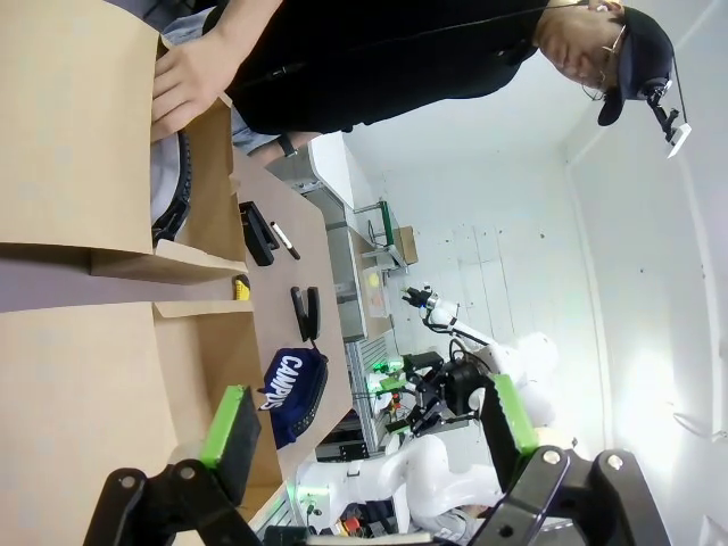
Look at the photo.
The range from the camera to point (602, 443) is 9.6 ft.
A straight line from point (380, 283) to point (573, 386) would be 6.4 ft long.
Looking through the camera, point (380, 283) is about 7.8 ft away.
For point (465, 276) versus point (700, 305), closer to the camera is point (700, 305).
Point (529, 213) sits 10.5 ft from the camera.
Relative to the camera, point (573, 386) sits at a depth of 9.9 ft.
